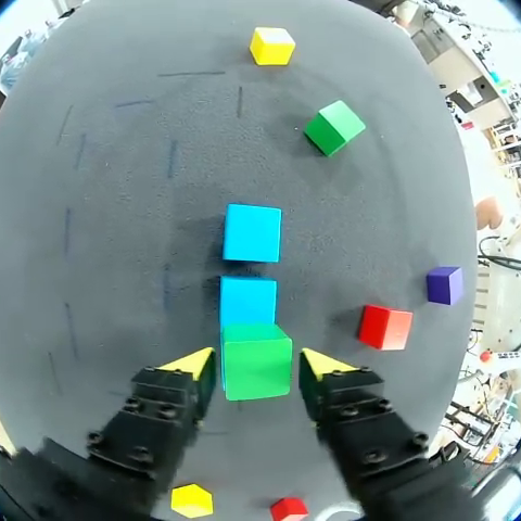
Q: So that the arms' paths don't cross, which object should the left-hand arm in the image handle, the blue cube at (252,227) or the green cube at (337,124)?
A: The blue cube
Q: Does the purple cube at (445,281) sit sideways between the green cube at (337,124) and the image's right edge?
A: Yes
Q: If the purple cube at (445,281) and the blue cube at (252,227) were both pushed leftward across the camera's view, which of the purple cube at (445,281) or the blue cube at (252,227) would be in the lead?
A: The blue cube
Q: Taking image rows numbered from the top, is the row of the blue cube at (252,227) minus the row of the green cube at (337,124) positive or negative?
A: Positive
